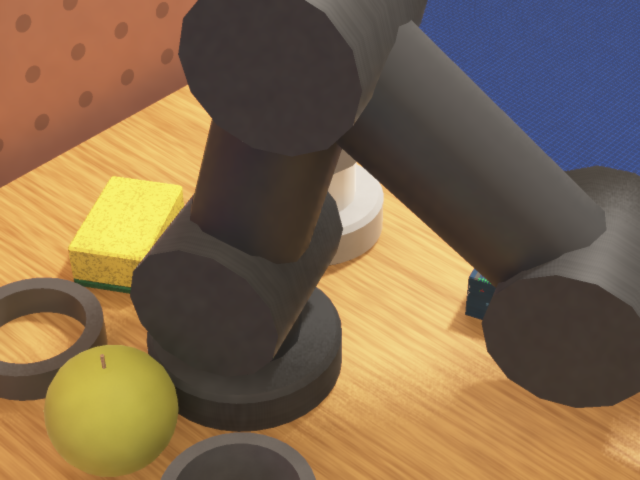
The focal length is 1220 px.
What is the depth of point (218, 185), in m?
0.709
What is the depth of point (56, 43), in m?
1.031
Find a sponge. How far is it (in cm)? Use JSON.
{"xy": [122, 231], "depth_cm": 90.7}
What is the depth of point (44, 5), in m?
1.003
